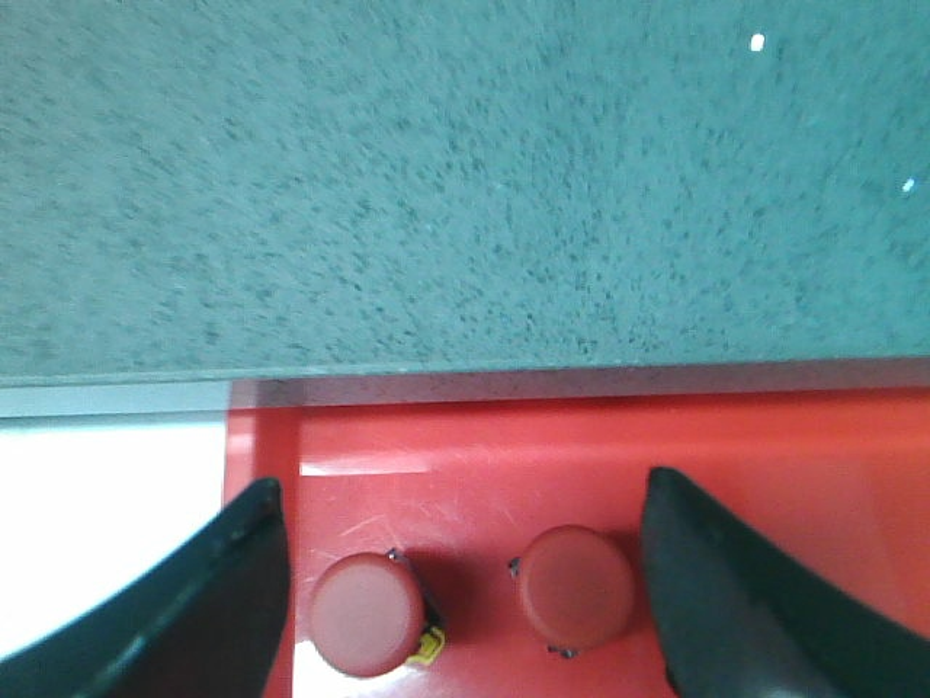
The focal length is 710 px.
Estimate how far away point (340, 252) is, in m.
0.26
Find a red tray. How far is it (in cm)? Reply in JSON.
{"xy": [454, 486], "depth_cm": 31.8}
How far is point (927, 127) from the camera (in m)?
0.26
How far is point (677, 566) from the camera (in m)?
0.10
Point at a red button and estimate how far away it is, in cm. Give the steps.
Location: (366, 602)
Opposite edges: (309, 632), (422, 598)
Span in pixels = √((422 - 309)² + (632 - 598)²) = 118 px
Actual span ≈ 3.7 cm
Distance from the camera = focal length × actual span / span in pixels = 710 × 3.7 / 118 = 22.3 cm
